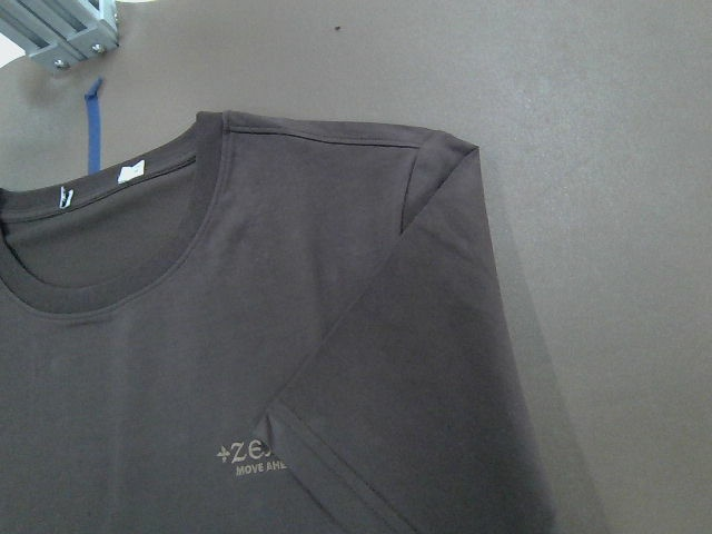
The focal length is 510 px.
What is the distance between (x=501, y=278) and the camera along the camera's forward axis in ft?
0.85

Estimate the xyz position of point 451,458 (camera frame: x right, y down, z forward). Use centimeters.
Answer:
(4.4, 9.0, 23.9)

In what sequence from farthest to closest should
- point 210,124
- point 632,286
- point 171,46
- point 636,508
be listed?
point 171,46 → point 210,124 → point 632,286 → point 636,508

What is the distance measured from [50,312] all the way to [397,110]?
0.25 metres

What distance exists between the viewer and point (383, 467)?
0.25 m

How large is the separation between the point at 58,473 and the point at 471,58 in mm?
339

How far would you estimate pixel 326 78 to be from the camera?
0.32 m

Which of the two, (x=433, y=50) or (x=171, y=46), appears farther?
(x=171, y=46)

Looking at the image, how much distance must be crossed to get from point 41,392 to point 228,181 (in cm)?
17.4

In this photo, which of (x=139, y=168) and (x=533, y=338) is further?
(x=139, y=168)

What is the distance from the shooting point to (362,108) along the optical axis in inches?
12.08

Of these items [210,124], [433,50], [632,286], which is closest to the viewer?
[632,286]

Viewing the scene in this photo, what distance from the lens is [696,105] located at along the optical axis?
252mm

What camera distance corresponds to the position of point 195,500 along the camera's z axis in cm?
27.0

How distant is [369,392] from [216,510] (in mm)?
101

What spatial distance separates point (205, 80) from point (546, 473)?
0.31m

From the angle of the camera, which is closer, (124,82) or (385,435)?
(385,435)

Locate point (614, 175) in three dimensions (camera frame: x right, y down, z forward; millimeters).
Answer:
(127, -45, 255)

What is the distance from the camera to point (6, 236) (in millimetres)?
362

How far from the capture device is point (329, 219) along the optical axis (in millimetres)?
293

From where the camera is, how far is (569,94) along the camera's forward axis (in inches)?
10.73

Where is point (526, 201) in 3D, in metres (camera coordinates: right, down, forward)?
(0.087, -0.033, 0.264)

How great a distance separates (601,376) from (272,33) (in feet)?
0.94
